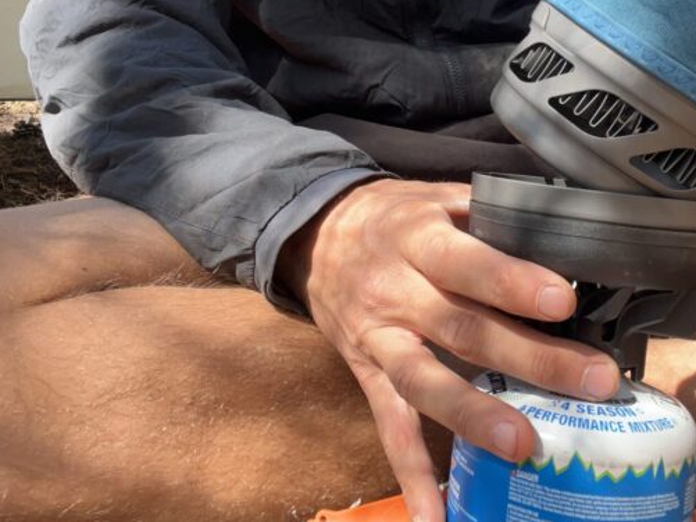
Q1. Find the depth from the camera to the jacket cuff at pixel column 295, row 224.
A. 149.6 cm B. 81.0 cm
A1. B

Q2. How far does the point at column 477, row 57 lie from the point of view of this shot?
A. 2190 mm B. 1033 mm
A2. B

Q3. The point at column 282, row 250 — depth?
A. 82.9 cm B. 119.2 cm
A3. A

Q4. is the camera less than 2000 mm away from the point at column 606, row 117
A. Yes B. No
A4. A

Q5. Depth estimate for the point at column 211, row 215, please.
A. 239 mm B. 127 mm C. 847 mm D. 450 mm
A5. C

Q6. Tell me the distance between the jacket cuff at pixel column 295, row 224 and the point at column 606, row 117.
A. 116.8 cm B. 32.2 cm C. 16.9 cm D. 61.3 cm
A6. C

